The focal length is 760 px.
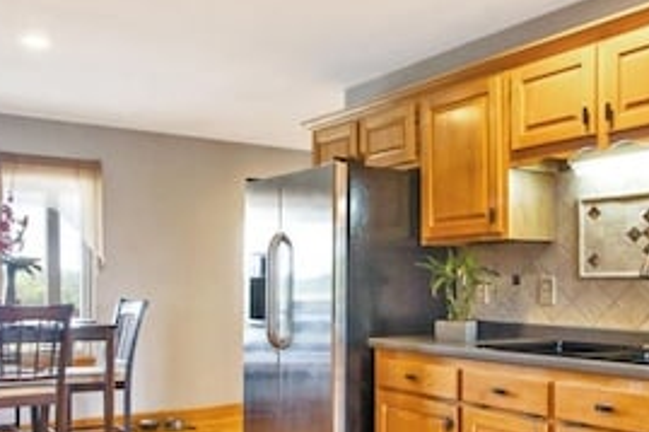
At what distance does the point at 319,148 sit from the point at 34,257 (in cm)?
235

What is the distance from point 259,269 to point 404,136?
1033 mm

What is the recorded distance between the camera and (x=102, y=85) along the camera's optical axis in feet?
15.5

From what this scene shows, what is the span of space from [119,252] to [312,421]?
110 inches

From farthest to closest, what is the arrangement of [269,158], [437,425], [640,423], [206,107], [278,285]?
[269,158], [206,107], [278,285], [437,425], [640,423]

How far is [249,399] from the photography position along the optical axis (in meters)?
4.12

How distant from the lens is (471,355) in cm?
295

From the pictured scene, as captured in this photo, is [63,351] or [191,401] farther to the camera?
[191,401]

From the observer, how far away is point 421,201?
12.3 feet

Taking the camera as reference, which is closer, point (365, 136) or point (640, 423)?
point (640, 423)

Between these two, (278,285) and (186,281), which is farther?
(186,281)

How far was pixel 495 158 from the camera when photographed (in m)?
3.31

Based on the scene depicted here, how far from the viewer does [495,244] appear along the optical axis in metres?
3.73

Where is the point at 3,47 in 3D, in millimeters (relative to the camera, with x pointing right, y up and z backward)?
(-1665, 864, -3973)

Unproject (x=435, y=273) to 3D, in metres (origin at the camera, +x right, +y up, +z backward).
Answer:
(0.56, -0.30, -3.81)

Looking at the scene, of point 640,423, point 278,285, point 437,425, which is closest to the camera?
point 640,423

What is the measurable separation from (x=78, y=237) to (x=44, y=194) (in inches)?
15.7

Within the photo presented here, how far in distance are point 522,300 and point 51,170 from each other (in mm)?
3611

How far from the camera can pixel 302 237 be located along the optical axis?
12.3 ft

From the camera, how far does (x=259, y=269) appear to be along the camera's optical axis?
13.3 feet

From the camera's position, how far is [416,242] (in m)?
3.76

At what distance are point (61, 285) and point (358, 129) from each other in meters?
2.75

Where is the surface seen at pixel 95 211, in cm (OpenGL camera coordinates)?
(-173, 2, -568)
